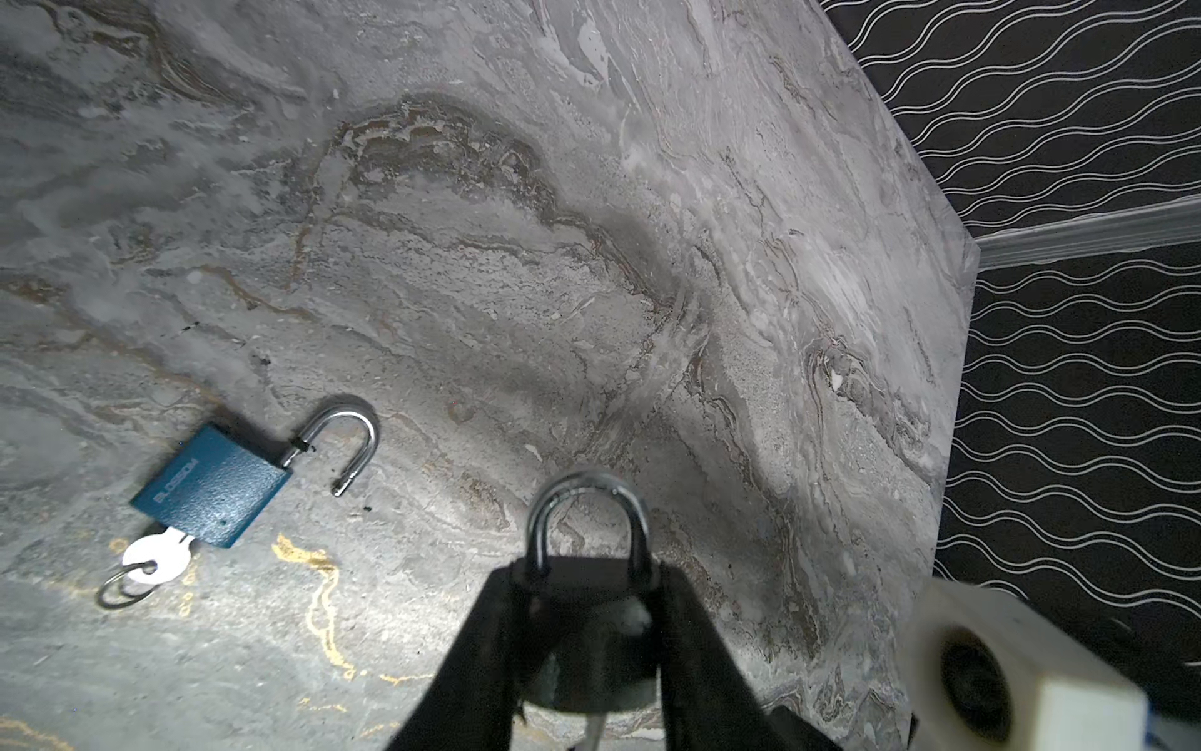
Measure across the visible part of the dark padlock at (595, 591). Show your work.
True size ≈ 2.6 cm
Opposite edges: (521, 591), (655, 591)
Size in pixels = 655 - 521 = 134 px
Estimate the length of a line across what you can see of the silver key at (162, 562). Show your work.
True size ≈ 1.8 cm
Opposite edges: (152, 534), (169, 580)
Size in pixels = sqrt((169 - 152)^2 + (580 - 534)^2) = 49 px
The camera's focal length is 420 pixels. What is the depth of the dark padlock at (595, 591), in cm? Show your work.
Distance = focal length * true size / size in pixels = 420 * 2.6 / 134 = 8.1 cm
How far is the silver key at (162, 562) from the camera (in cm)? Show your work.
Distance = focal length * true size / size in pixels = 420 * 1.8 / 49 = 15.4 cm
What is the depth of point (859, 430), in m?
0.44
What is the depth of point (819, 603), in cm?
40.4
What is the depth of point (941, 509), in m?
0.59
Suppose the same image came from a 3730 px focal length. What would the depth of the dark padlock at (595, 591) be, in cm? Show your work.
Distance = focal length * true size / size in pixels = 3730 * 2.6 / 134 = 72.4 cm
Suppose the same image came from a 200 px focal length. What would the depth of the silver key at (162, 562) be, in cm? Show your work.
Distance = focal length * true size / size in pixels = 200 * 1.8 / 49 = 7.3 cm
